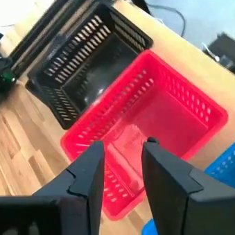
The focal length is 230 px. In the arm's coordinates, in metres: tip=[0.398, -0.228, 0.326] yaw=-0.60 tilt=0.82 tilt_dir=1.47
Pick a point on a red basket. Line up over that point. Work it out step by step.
Red basket: at (154, 125)
Where the gripper would land: (197, 177)
Offset right in the image: about -0.028 m
Offset up in the image: about 0.058 m
Image right, in the arm's axes = (cos(yaw), sin(yaw)) = (cos(-0.60), sin(-0.60)) = (0.825, -0.565)
Image up, in the arm's axes = (-sin(yaw), cos(yaw)) = (0.565, 0.825)
Move = offset right * image right + offset up * image up = -0.028 * (0.825, -0.565) + 0.058 * (0.565, 0.825) = (0.010, 0.064) m
Target = tip + move = (0.398, -0.228) + (0.010, 0.064) = (0.408, -0.164) m
Distance to move = sqrt(0.010^2 + 0.064^2) = 0.065 m
Lined up already (within 0.02 m)? 0.065 >= 0.02, so no
